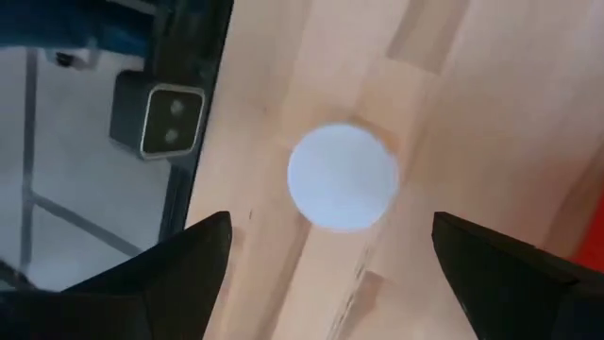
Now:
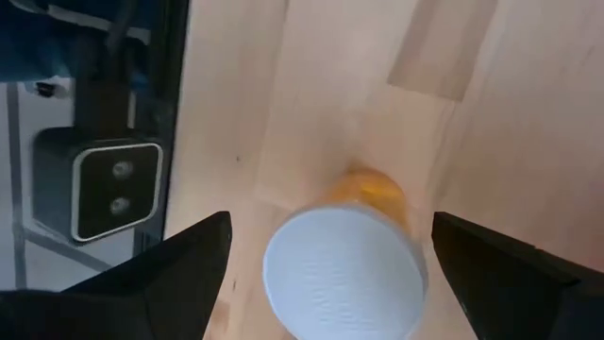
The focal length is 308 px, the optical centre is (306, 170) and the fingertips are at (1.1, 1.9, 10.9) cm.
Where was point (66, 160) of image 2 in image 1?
[144, 91]
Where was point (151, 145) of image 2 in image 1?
[197, 94]
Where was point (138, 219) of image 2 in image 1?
[182, 149]
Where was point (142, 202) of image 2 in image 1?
[186, 138]
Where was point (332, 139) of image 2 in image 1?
[339, 97]
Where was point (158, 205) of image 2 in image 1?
[196, 143]
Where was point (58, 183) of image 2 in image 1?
[133, 110]
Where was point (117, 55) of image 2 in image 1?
[180, 21]
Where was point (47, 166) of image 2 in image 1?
[125, 99]
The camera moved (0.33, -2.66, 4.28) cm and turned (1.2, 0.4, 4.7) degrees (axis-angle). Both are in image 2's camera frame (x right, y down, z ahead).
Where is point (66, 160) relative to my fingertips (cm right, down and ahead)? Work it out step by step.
In image 1: (144, 91)
Lens distortion: small
With the camera's turn undone = (144, 91) rotated by (-1.2, -0.4, -4.7) degrees = (136, 111)
Shift in x = 136 - 66 = 70 px
Pixels from centre = 136 - 306 = -170 px
Depth = (focal length * move right - pixels from centre * move ahead) / shift = (308 * 0.33 - (-170) * 4.28) / 70 = (101.64 - (-727.6)) / 70 = 829.24 / 70 = 11.8 cm
Right of the camera = (x - centre x) * depth / focal length = (66 - 306) * 11.8 / 308 = -9.2 cm
Down from the camera = (y - centre y) * depth / focal length = (160 - 170) * 11.8 / 308 = -0.4 cm
Offset = (right, down, depth) - fingertips = (-9.2, -0.4, 11.8) - (1.1, 1.9, 10.9) = (-10.3, -2.3, 0.9) cm
If I closed now, would that point be between the fingertips? no
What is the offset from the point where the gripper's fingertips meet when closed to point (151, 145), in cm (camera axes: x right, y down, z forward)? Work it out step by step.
In image 1: (197, 94)
Lens distortion: small
With the camera's turn undone = (197, 94) rotated by (-1.2, -0.4, -4.7) degrees = (189, 110)
Shift in x = 189 - 151 = 38 px
Pixels from centre = 189 - 306 = -117 px
Depth = (focal length * move right - pixels from centre * move ahead) / shift = (308 * 0.33 - (-117) * 4.28) / 38 = (101.64 - (-500.76)) / 38 = 602.4 / 38 = 15.9 cm
Right of the camera = (x - centre x) * depth / focal length = (151 - 306) * 15.9 / 308 = -8.0 cm
Down from the camera = (y - centre y) * depth / focal length = (145 - 170) * 15.9 / 308 = -1.3 cm
Offset = (right, down, depth) - fingertips = (-8.0, -1.3, 15.9) - (1.1, 1.9, 10.9) = (-9.1, -3.2, 5.0) cm
If I closed now, would that point be between the fingertips? no
